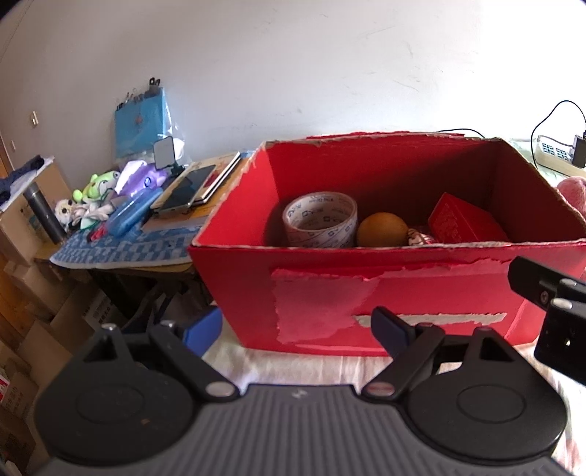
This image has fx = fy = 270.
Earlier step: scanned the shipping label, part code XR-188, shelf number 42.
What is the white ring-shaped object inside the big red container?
It looks like a roll of tape.
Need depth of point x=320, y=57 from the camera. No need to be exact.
It's 0.55 m away.
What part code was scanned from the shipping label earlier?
XR-188
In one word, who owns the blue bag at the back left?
Unknown
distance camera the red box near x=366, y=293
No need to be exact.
0.16 m from the camera.
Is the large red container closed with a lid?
No, it's open.
